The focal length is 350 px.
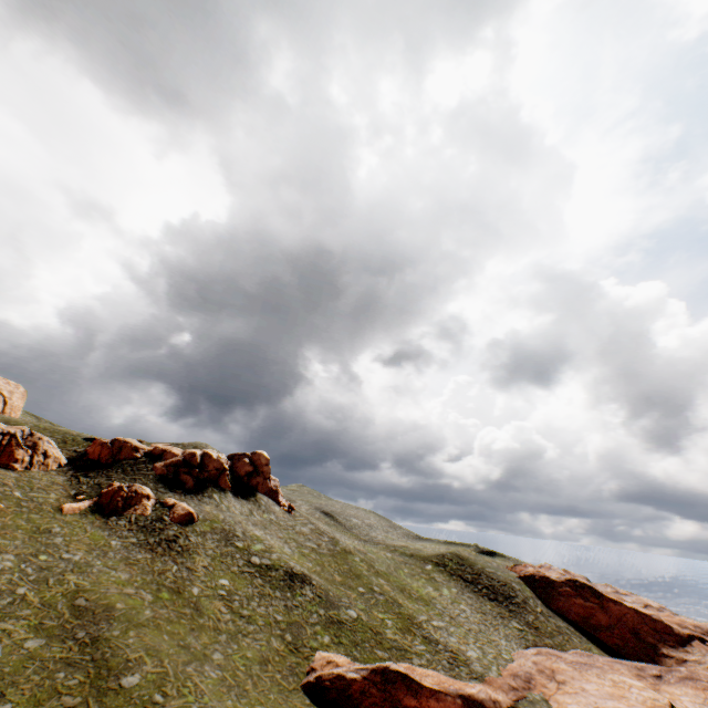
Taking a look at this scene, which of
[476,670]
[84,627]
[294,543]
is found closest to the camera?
[84,627]

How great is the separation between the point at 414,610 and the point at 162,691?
31.6 meters

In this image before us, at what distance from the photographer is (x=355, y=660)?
33.1m

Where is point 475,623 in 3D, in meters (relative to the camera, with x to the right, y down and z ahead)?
(16.20, 36.03, 47.34)

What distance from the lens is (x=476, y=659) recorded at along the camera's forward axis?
126 ft

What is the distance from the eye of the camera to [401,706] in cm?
2869

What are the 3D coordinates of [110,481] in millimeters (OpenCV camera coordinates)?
(-33743, 17675, 48969)

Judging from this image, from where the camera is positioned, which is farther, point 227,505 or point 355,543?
point 355,543

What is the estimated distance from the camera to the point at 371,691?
94.8 feet

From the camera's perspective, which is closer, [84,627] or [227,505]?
[84,627]

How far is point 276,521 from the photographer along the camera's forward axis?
5688 centimetres

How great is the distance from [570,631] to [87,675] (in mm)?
62516

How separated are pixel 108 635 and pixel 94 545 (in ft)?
43.5

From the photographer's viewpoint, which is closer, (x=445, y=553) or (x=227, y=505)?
(x=227, y=505)

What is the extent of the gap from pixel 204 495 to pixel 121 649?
2707 cm

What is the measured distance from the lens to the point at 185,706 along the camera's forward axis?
886 inches

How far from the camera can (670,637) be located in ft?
187

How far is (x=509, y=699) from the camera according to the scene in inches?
1314

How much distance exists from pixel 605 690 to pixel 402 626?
21.5 m

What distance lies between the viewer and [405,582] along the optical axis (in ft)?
174

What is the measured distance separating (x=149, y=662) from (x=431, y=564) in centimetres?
4949

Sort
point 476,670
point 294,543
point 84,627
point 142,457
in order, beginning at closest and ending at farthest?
point 84,627
point 476,670
point 294,543
point 142,457

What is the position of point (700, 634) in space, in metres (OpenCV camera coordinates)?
(57.80, 46.74, 59.00)
